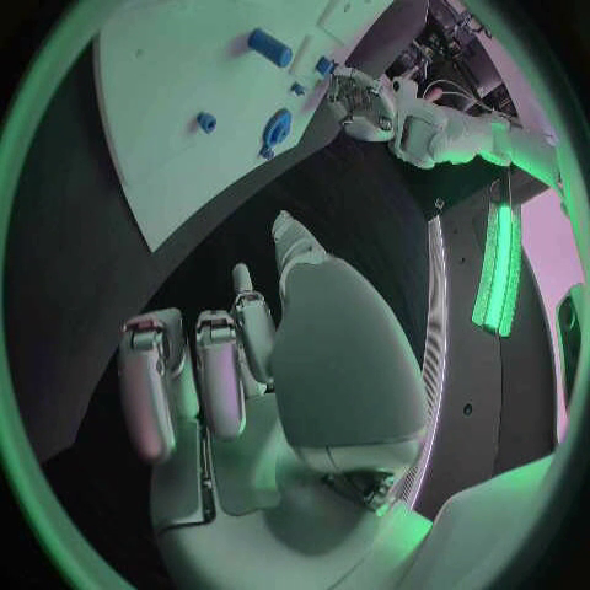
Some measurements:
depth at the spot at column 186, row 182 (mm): 159
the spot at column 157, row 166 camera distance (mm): 107
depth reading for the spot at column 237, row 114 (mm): 145
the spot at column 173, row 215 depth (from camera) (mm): 179
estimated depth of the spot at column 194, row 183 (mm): 175
